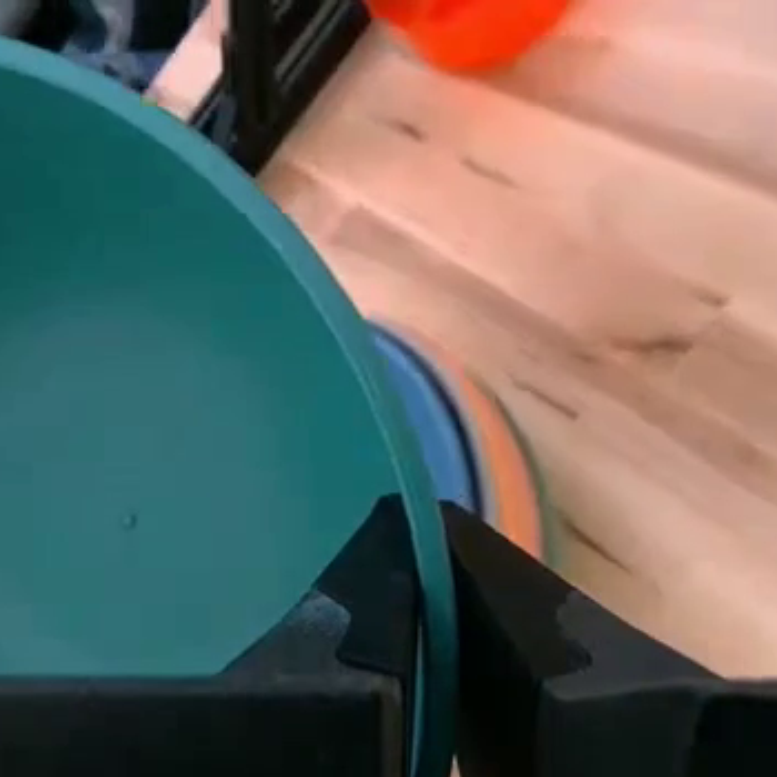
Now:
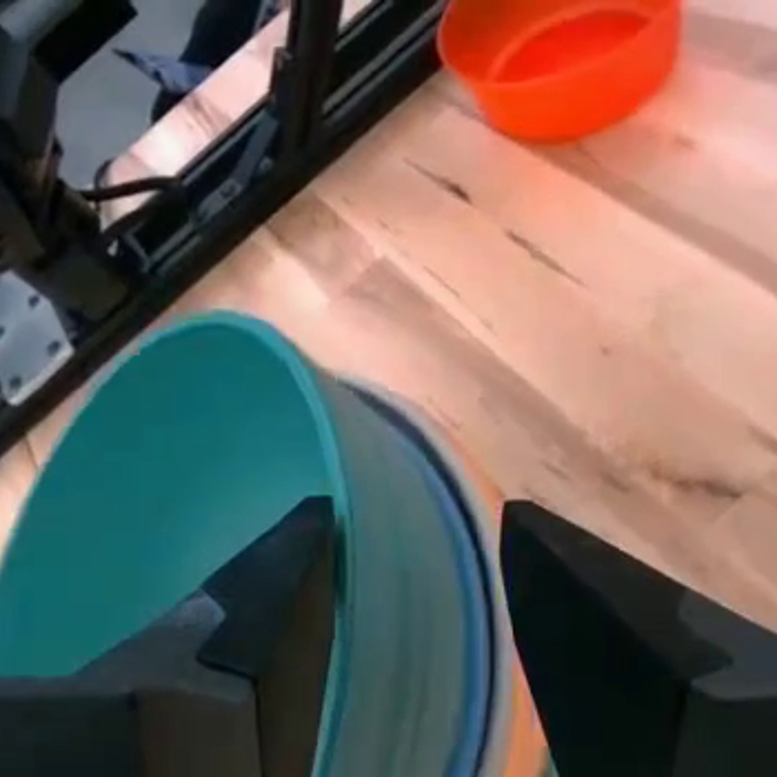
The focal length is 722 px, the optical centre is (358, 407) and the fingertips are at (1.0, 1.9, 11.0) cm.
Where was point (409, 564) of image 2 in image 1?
[407, 423]
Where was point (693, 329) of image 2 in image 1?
[633, 212]
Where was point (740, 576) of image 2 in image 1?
[701, 416]
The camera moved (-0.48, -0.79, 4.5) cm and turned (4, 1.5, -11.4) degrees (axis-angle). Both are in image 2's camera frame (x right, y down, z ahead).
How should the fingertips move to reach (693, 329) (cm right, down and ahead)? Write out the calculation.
In image 1: (633, 212)
Lens distortion: small
With the camera's turn undone = (633, 212) rotated by (-4, -1.5, 11.4) degrees = (635, 321)
Disparity in x = 635 − 693 = -58 px
Pixels from centre = 635 − 358 = 277 px
Depth = (focal length × move right − pixels from centre × move ahead) / disparity = (722 × (-0.48) − 277 × 4.5) / (-58) = (-346.56 − 1246.5) / (-58) = -1593.06 / (-58) = 27.5 cm
Right of the camera = (x − centre x) × depth / focal length = (693 − 358) × 27.5 / 722 = 12.8 cm
Down from the camera = (y − centre y) × depth / focal length = (329 − 407) × 27.5 / 722 = -3.0 cm
Offset = (right, down, depth) − fingertips = (12.8, -3.0, 27.5) − (1.0, 1.9, 11.0) = (11.8, -4.9, 16.5) cm
If I closed now, would that point be between the fingertips? no
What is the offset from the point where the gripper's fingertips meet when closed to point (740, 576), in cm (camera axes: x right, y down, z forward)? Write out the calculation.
In image 1: (701, 416)
Lens distortion: small
With the camera's turn undone = (701, 416) rotated by (-4, -1.5, 11.4) degrees = (667, 531)
Disparity in x = 667 − 740 = -73 px
Pixels from centre = 667 − 358 = 309 px
Depth = (focal length × move right − pixels from centre × move ahead) / disparity = (722 × (-0.48) − 309 × 4.5) / (-73) = (-346.56 − 1390.5) / (-73) = -1737.06 / (-73) = 23.8 cm
Right of the camera = (x − centre x) × depth / focal length = (740 − 358) × 23.8 / 722 = 12.6 cm
Down from the camera = (y − centre y) × depth / focal length = (576 − 407) × 23.8 / 722 = 5.6 cm
Offset = (right, down, depth) − fingertips = (12.6, 5.6, 23.8) − (1.0, 1.9, 11.0) = (11.6, 3.7, 12.8) cm
If I closed now, would that point be between the fingertips? no
